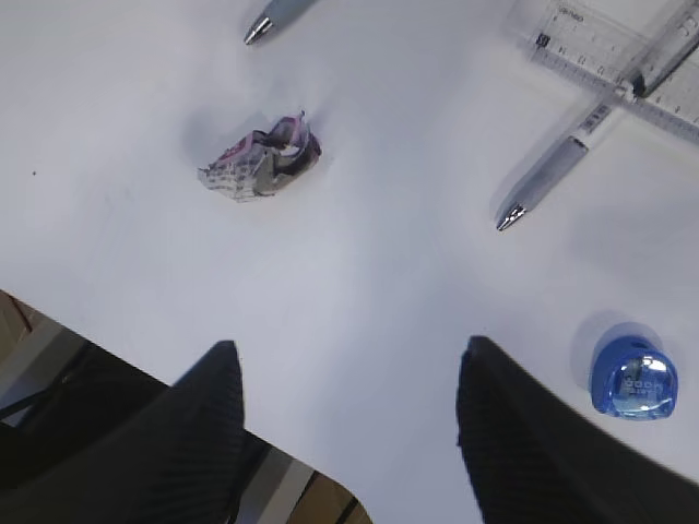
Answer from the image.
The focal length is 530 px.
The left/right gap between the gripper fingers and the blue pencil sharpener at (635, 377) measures 144 millimeters to the right.
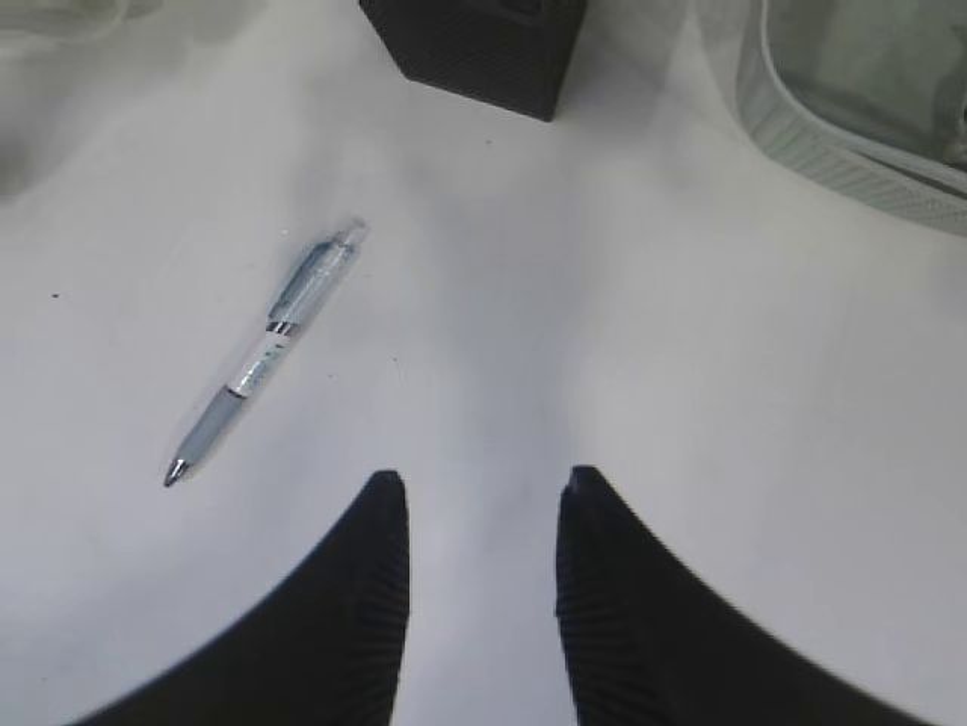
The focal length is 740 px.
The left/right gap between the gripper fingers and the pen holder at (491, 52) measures 8 millimeters to the right.
